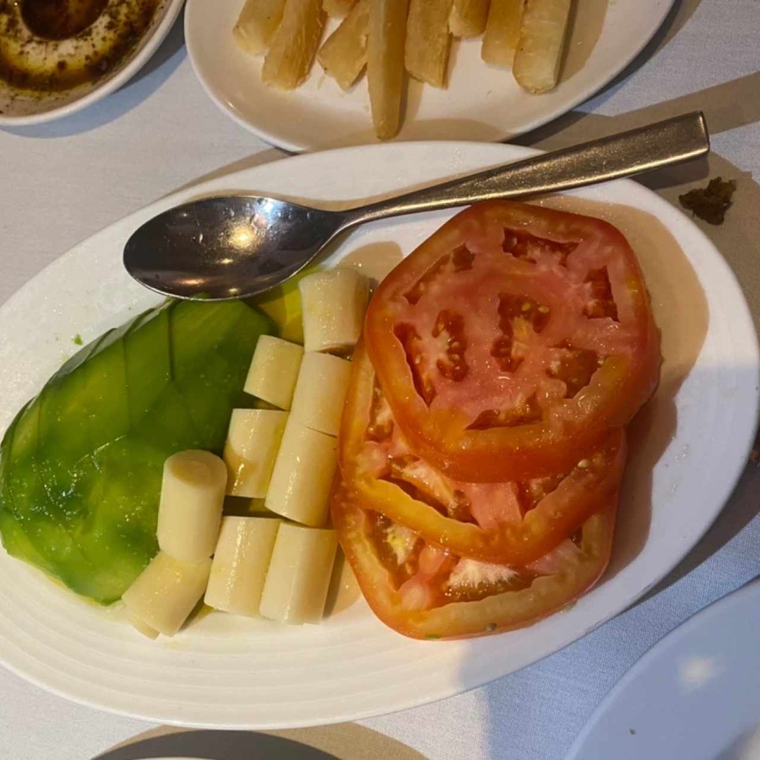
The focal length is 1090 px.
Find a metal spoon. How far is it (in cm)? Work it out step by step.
Location: (297, 230)
Opposite edges: (128, 266), (708, 139)
Size in pixels = sqrt((708 - 128)**2 + (266 - 139)**2) = 594 px
True size ~ 21.5 cm
Distance = focal length * true size / size in pixels = 1090 * 21.5 / 594 = 39.5 cm
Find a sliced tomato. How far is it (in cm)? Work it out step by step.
Location: (515, 342)
Opposite edges: (391, 406), (640, 274)
Size in pixels = sqrt((640 - 391)**2 + (406 - 274)**2) = 282 px
True size ~ 8.8 cm
Distance = focal length * true size / size in pixels = 1090 * 8.8 / 282 = 34.0 cm
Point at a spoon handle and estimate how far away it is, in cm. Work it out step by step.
Location: (559, 168)
Opposite edges: (347, 220), (708, 135)
Size in pixels = sqrt((708 - 347)**2 + (220 - 135)**2) = 371 px
True size ~ 12.2 cm
Distance = focal length * true size / size in pixels = 1090 * 12.2 / 371 = 35.8 cm
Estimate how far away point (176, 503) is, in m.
0.368
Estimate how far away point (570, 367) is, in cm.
33.5
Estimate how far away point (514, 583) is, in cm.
34.2
